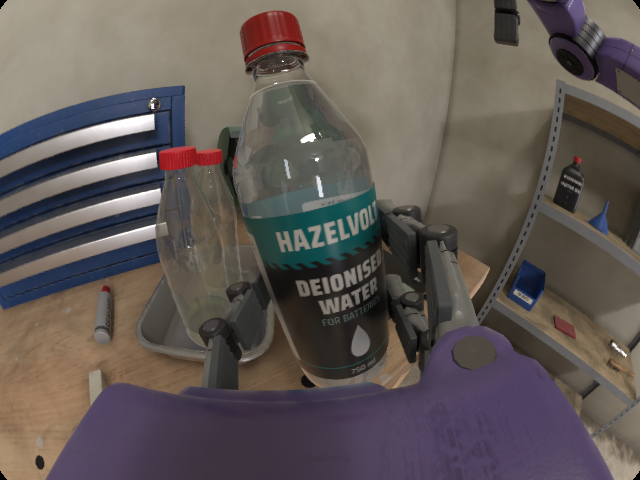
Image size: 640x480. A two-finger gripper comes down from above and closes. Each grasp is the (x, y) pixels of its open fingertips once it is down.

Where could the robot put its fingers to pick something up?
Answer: [[92, 317], [121, 310]]

